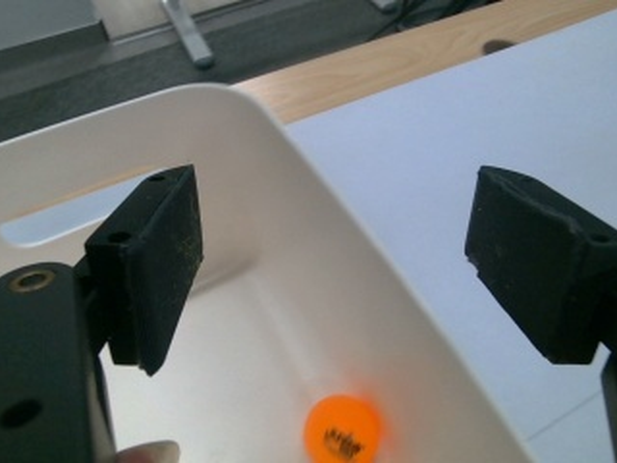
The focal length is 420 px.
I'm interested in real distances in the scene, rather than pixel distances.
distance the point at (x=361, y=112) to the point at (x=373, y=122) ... 0.017 m.
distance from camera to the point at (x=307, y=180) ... 0.170 m.
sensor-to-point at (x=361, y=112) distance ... 0.396 m.
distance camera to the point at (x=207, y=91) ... 0.188 m.
